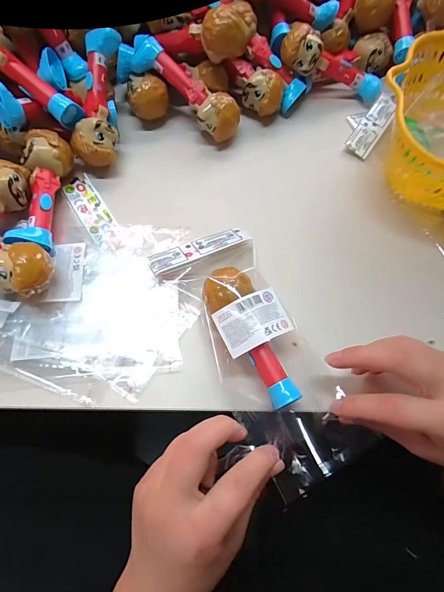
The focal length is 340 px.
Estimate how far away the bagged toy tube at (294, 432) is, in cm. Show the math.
Opposite edges: (158, 254), (315, 493)
Real span ≈ 23.7 cm
Span in pixels = √((315 - 158)² + (493 - 254)²) = 286 px
Distance from the camera = focal length × real span / span in pixels = 340 × 23.7 / 286 = 28.2 cm
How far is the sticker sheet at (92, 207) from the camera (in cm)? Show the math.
Opposite edges: (73, 178), (117, 249)
Real span ≈ 8.4 cm
Span in pixels = √((117 - 73)² + (249 - 178)²) = 84 px
Distance from the camera = focal length × real span / span in pixels = 340 × 8.4 / 84 = 34.0 cm
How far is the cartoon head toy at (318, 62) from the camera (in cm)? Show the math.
Opposite edges: (285, 35), (372, 103)
Real span ≈ 13.0 cm
Span in pixels = √((372 - 285)² + (103 - 35)²) = 110 px
Distance from the camera = focal length × real span / span in pixels = 340 × 13.0 / 110 = 40.2 cm
